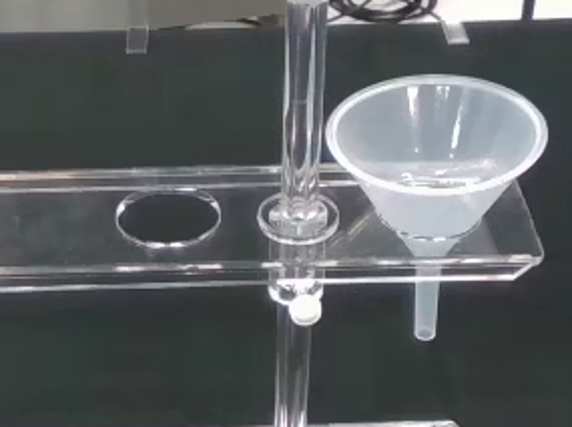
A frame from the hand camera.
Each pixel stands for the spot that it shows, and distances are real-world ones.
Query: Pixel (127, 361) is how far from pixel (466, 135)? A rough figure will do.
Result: 28cm
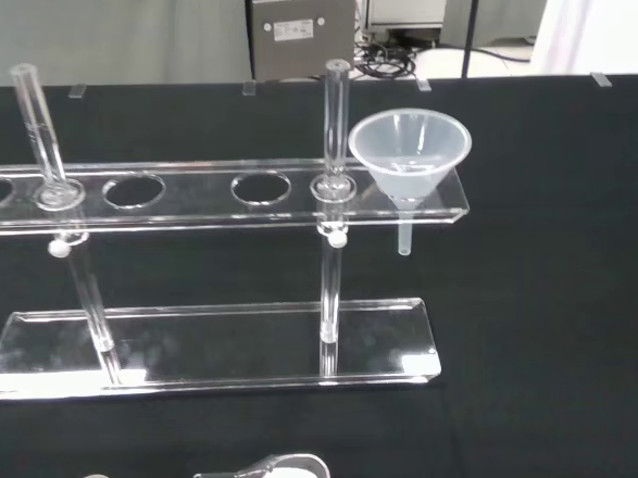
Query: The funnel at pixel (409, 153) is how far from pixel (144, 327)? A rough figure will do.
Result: 31cm
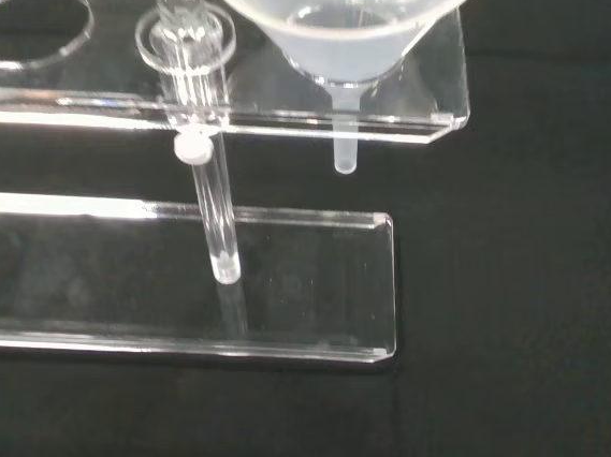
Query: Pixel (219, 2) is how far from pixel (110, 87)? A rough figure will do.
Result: 5cm
